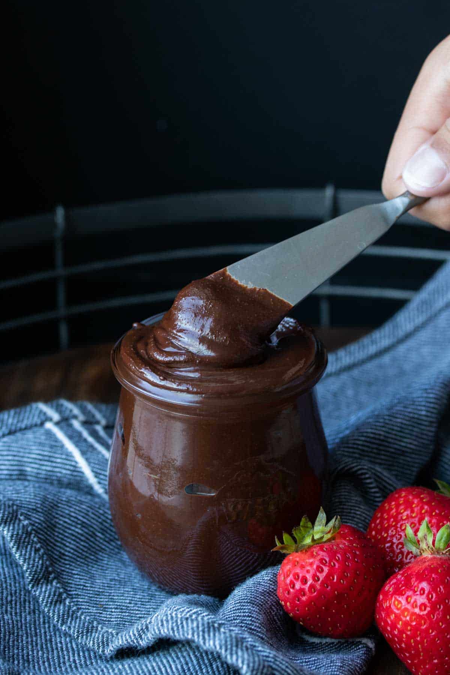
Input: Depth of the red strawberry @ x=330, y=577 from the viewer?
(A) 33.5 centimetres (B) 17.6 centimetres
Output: (A)
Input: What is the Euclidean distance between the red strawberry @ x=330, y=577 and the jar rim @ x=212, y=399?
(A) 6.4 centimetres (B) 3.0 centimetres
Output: (A)
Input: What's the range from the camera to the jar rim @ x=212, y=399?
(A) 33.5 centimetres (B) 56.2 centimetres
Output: (A)
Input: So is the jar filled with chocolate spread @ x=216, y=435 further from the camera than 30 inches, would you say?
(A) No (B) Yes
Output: (A)
